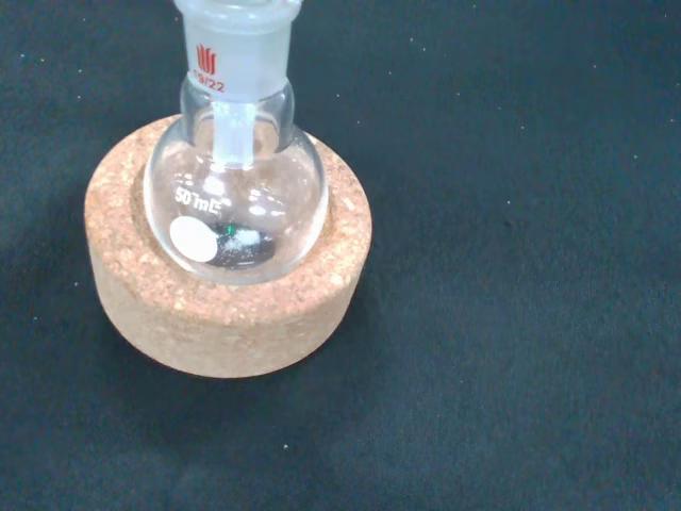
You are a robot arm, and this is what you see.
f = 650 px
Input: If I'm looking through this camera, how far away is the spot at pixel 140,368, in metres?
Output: Around 0.178 metres.
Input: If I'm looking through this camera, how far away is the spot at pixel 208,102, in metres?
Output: Around 0.143 metres.
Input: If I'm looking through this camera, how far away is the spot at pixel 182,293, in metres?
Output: Around 0.161 metres.
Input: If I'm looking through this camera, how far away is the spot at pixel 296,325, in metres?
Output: Around 0.170 metres.
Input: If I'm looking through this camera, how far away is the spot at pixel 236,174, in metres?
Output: Around 0.155 metres.
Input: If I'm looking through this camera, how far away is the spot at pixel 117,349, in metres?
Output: Around 0.180 metres.
